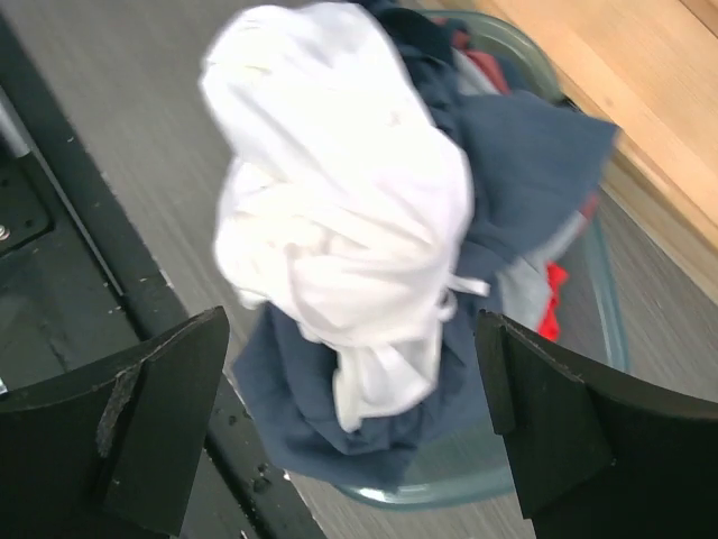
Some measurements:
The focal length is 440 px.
Estimate how far from the lens the surface at [421, 198] is.
a) 442 millimetres
b) 113 millimetres
c) 224 millimetres
d) 873 millimetres
c
Checking: how far is the surface at [482, 514] from my camera right now?
a) 543 millimetres
b) 371 millimetres
c) 795 millimetres
b
In this image, which is closer: the surface at [536, 55] or the surface at [359, 107]?
a) the surface at [359, 107]
b) the surface at [536, 55]
a
how far away is the surface at [421, 198] from the surface at [359, 107]
a) 64 millimetres
b) 35 millimetres
a
Work out which of the surface at [398, 301] and the surface at [112, 151] is closer to the camera.
a) the surface at [398, 301]
b) the surface at [112, 151]
a
What is the distance between the camera and the surface at [163, 158]?
a) 382 millimetres
b) 573 millimetres
c) 255 millimetres
d) 859 millimetres
a
What is the direct line distance between the surface at [112, 151] and the surface at [163, 158]?
a) 43 millimetres
b) 31 millimetres
c) 62 millimetres
d) 87 millimetres
a
